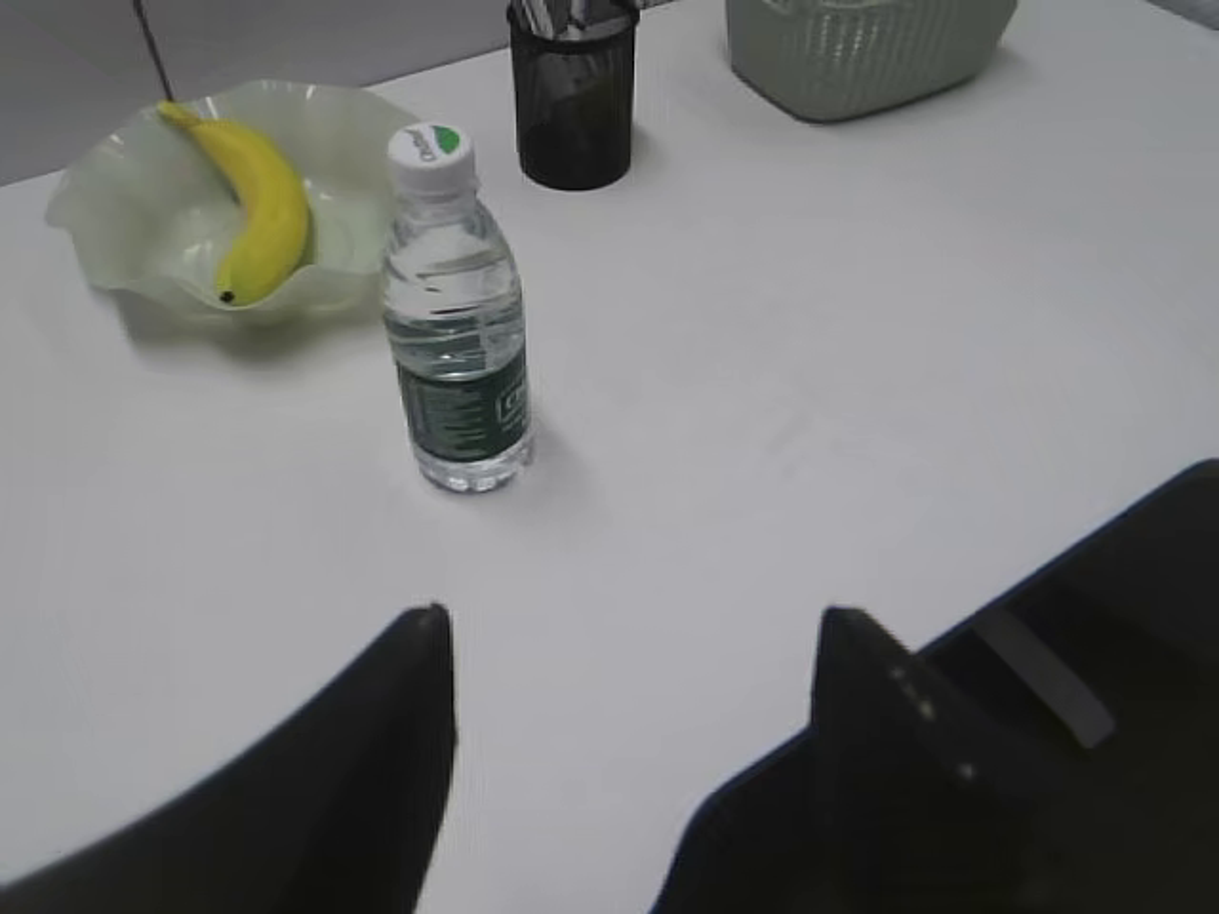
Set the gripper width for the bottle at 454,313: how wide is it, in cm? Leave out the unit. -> 5.5
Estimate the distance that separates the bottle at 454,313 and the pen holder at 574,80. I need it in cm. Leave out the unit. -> 26.3
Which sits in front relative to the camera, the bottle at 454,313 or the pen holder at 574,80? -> bottle
